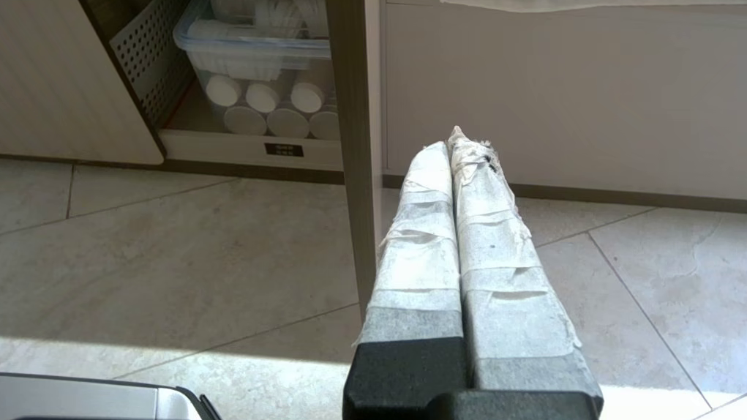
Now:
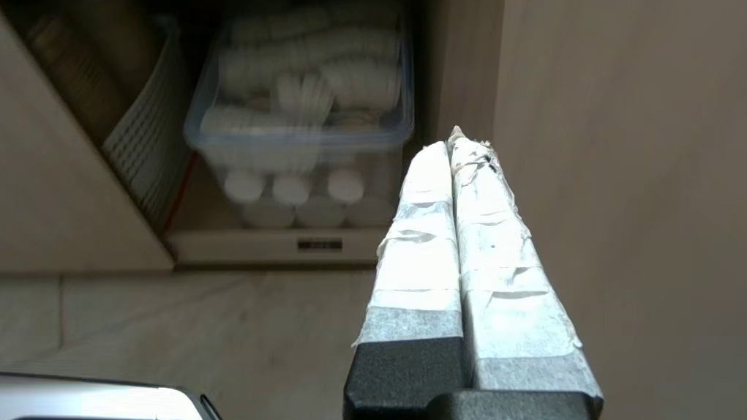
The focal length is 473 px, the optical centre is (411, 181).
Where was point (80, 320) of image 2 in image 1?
[84, 200]
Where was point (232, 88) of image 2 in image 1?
[219, 8]
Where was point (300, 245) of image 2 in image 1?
[268, 149]
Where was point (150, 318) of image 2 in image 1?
[141, 203]
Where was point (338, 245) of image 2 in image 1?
[299, 151]
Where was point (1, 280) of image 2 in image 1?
[25, 165]
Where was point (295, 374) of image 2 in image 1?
[253, 254]
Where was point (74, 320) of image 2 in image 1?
[79, 199]
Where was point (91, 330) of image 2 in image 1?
[92, 208]
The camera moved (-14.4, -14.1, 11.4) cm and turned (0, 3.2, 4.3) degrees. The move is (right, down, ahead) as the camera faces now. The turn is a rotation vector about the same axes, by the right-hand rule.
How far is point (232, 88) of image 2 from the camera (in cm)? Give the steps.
Match in image 1: (219, 8)
Lens distortion: small
With the camera's turn undone = (219, 8) rotated by (0, -3.2, -4.3) degrees = (175, 20)
Shift in y = 20 - 88 = -68 px
Pixels from centre = 20 - 181 = -161 px
Depth = (focal length * move down - pixels from centre * move ahead) / shift = (473 * (-14.1) - (-161) * 11.4) / (-68) = (-6669.3 - (-1835.4)) / (-68) = -4833.9 / (-68) = 71.1 cm
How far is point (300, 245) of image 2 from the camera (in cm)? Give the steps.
Match in image 1: (268, 149)
Lens distortion: small
With the camera's turn undone = (268, 149) rotated by (0, -3.2, -4.3) degrees = (237, 160)
Shift in y = 160 - 245 = -85 px
Pixels from centre = 160 - 181 = -21 px
Depth = (focal length * move down - pixels from centre * move ahead) / shift = (473 * (-14.1) - (-21) * 11.4) / (-85) = (-6669.3 - (-239.4)) / (-85) = -6429.9 / (-85) = 75.6 cm
